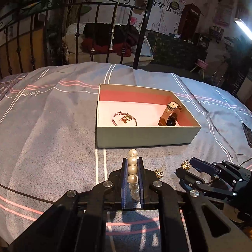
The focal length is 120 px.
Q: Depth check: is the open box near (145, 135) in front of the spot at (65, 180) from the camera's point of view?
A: No
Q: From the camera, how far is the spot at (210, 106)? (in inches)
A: 14.8 inches
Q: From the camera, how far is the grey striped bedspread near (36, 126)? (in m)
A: 0.204 metres
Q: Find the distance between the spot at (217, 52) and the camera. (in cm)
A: 194.6 centimetres
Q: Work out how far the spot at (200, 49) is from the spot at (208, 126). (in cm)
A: 322.1 centimetres
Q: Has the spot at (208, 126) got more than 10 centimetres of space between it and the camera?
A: Yes
